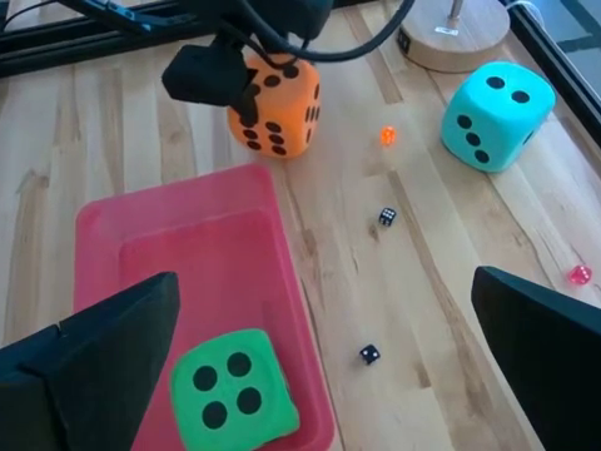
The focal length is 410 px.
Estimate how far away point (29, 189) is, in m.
0.481
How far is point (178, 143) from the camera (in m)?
0.498
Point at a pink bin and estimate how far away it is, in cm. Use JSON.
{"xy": [194, 227], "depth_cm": 44.0}
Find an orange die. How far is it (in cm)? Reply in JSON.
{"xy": [278, 135], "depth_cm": 42.1}
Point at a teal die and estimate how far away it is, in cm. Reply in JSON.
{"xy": [503, 100], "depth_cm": 39.3}
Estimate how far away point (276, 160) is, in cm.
47.5
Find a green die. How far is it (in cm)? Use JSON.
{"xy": [237, 412], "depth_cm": 27.7}
